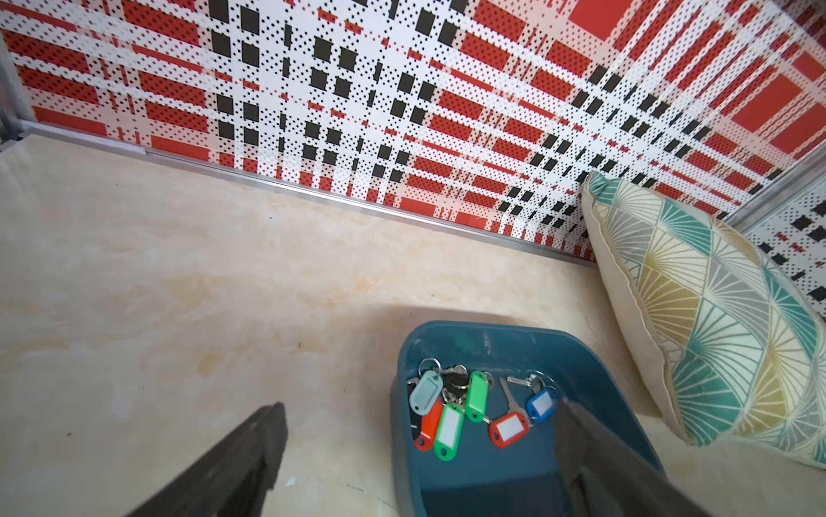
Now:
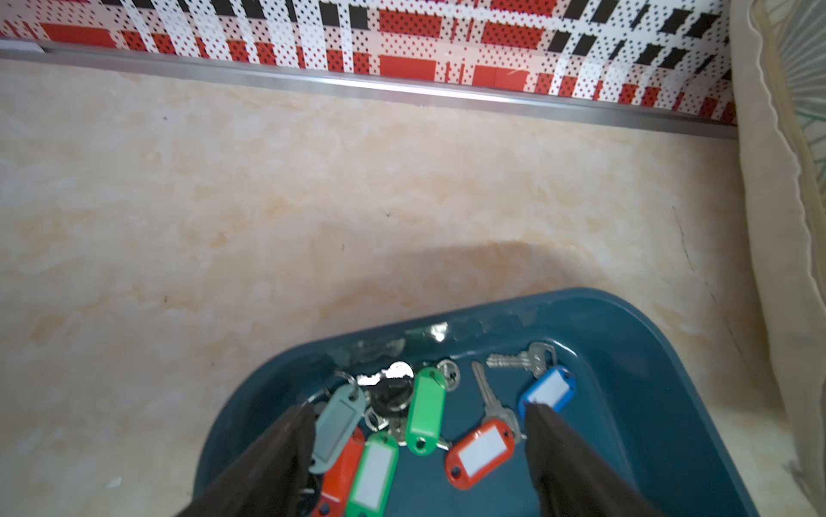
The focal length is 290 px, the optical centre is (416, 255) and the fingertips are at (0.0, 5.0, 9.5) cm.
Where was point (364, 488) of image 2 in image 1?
[444, 434]
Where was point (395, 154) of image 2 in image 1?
[427, 258]
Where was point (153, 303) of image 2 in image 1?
[291, 347]
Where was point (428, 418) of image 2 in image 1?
[478, 401]
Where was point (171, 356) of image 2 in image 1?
[313, 385]
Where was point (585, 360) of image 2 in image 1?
[559, 387]
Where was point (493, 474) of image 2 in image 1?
[517, 443]
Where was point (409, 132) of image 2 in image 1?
[432, 245]
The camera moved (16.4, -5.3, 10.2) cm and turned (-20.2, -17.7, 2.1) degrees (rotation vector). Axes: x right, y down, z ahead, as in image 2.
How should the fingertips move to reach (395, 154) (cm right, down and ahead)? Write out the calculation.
Match in image 1: (427, 258)
Lens distortion: small
Corrected for the turn = (427, 258) rotated by (20.2, 17.7, -2.1) degrees = (524, 145)
Parallax in x = 524 - 395 = 129 px
Pixels from centre = 524 - 416 = 108 px
Depth = (focal length * move right - pixels from centre * move ahead) / parallax = (290 * 16.4 - 108 * 10.2) / 129 = (4756 - 1101.6) / 129 = 3654.4 / 129 = 28.3 cm
Right of the camera ~ -2.1 cm
Down from the camera ~ -9.2 cm
From the fingertips = (right, down, depth) - fingertips = (-2.1, -9.2, 28.3) - (0.0, 5.0, 9.5) = (-2.1, -14.2, 18.8) cm
If I closed now, would that point be between the fingertips? no
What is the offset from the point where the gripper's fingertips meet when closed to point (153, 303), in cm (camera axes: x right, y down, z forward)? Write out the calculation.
Match in image 1: (291, 347)
Lens distortion: small
Corrected for the turn = (291, 347) rotated by (20.2, 17.7, -2.1) degrees = (393, 241)
Parallax in x = 393 - 153 = 240 px
Pixels from centre = 393 - 416 = -23 px
Depth = (focal length * move right - pixels from centre * move ahead) / parallax = (290 * 16.4 - (-23) * 10.2) / 240 = (4756 - (-234.6)) / 240 = 4990.6 / 240 = 20.8 cm
Right of the camera ~ -19.0 cm
Down from the camera ~ 3.3 cm
From the fingertips = (right, down, depth) - fingertips = (-19.0, 3.3, 20.8) - (0.0, 5.0, 9.5) = (-19.0, -1.7, 11.3) cm
If I closed now, would that point be between the fingertips? no
